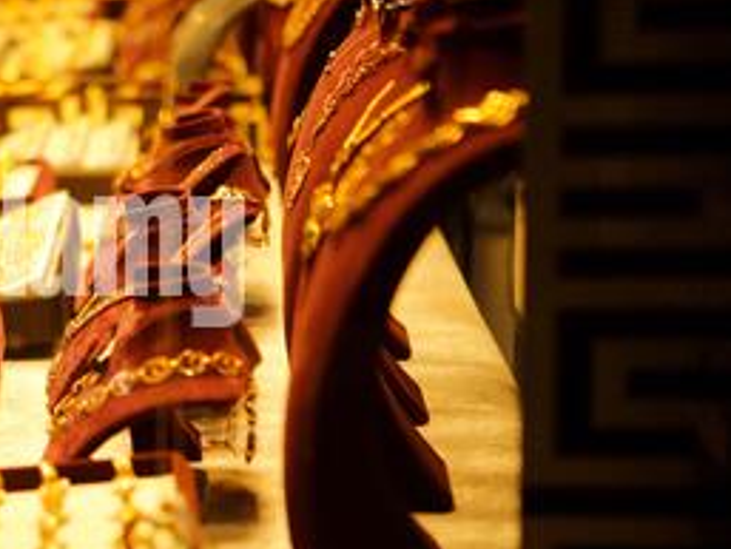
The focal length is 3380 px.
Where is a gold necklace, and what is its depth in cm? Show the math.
Pixel: (405, 160)
Edges: (305, 226), (521, 89)
Span in pixels = √((521 - 305)² + (226 - 89)²) = 256 px
Physical span ≈ 10.6 cm
Depth = focal length · physical span / span in pixels = 3380 · 10.6 / 256 = 140.0 cm
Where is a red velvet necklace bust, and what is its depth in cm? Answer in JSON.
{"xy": [356, 300], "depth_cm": 139.9}
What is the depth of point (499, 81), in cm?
137.2
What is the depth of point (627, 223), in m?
1.257
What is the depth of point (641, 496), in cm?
127.6
